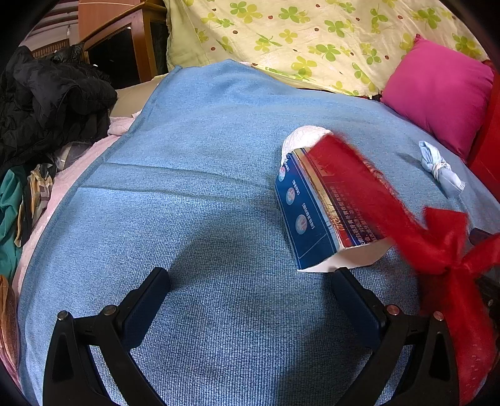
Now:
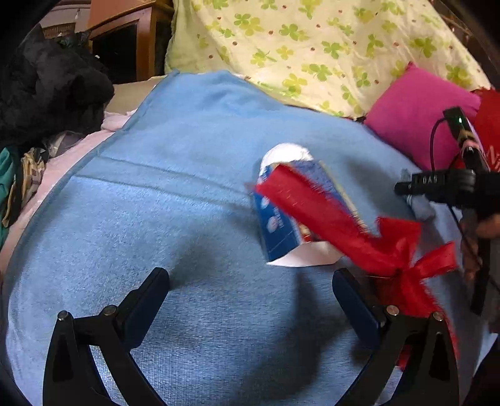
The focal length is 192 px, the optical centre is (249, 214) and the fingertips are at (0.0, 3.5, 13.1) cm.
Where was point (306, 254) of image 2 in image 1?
[343, 257]
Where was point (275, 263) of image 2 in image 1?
[307, 270]
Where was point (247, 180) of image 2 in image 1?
[267, 172]
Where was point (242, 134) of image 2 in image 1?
[255, 121]
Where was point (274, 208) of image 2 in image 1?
[303, 204]
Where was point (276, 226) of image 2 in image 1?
[306, 226]
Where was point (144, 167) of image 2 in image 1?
[151, 169]
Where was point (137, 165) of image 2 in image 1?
[144, 168]
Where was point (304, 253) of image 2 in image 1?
[341, 257]
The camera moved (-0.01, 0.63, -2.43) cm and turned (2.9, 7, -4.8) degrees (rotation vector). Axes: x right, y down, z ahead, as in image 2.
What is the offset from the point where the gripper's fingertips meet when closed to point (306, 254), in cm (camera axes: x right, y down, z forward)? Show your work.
In image 1: (343, 257)
Lens distortion: too large to triangulate
Depth ≈ 11.9 cm
Right of the camera = (x - centre x) · depth / focal length = (306 - 249) · 11.9 / 192 = 3.5 cm
Down from the camera = (y - centre y) · depth / focal length = (254 - 214) · 11.9 / 192 = 2.5 cm
From the fingertips = (right, down, depth) - fingertips = (3.5, 2.5, 11.9) - (0.0, 3.5, 13.1) = (3.5, -1.0, -1.2) cm
Would the fingertips close on that exact spot? maybe
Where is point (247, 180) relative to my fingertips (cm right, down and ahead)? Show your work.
In image 1: (267, 172)
Lens distortion: small
Without the rotation = (267, 172) rotated by (-2.9, -7, 4.8) degrees = (246, 183)
Shift in y = 183 - 180 = 3 px, too small to triangulate
Depth ≈ 19.9 cm
Right of the camera = (x - centre x) · depth / focal length = (247 - 249) · 19.9 / 192 = -0.2 cm
Down from the camera = (y - centre y) · depth / focal length = (180 - 214) · 19.9 / 192 = -3.5 cm
From the fingertips = (right, down, depth) - fingertips = (-0.2, -3.5, 19.9) - (0.0, 3.5, 13.1) = (-0.2, -7.0, 6.8) cm
Would the fingertips close on that exact spot? no
